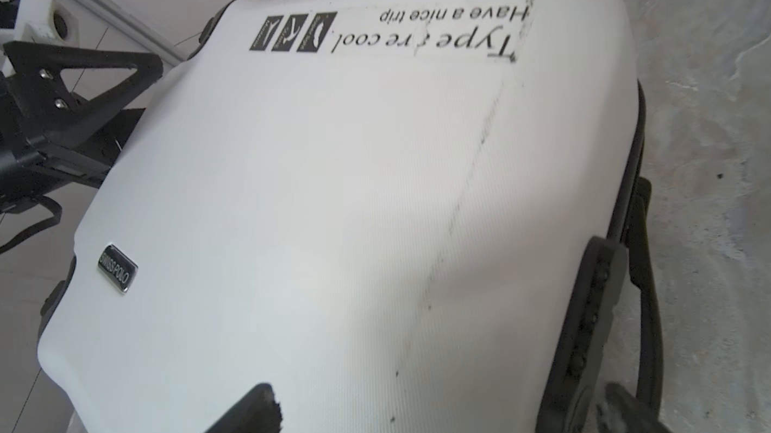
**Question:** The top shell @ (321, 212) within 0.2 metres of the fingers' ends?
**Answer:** Yes

